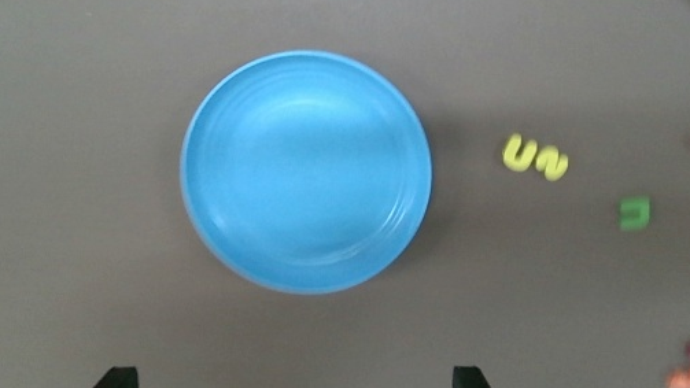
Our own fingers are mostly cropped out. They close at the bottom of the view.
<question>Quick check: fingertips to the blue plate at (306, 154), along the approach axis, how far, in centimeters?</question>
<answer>27.4</answer>
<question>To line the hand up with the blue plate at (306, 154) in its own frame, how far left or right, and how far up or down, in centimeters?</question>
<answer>left by 1.0 / up by 5.7</answer>
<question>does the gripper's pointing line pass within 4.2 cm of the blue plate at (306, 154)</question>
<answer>No.</answer>
